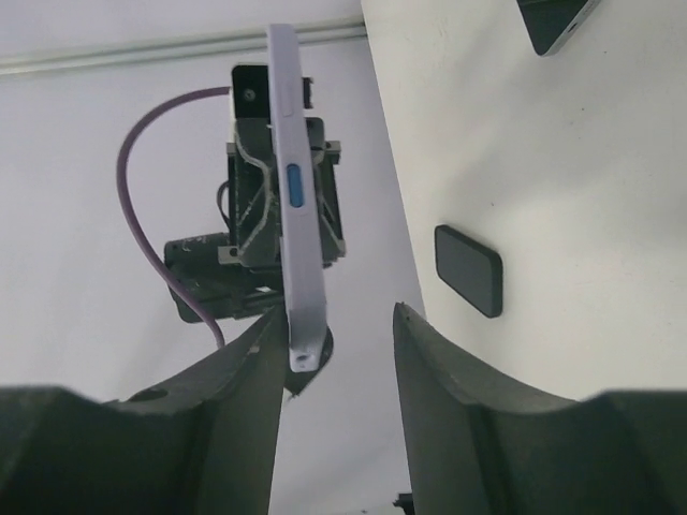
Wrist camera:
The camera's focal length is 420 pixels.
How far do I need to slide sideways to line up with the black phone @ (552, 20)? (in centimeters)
Right: 14.1 centimeters
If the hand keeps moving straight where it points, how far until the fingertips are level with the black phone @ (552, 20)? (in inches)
Roughly 8.8 inches
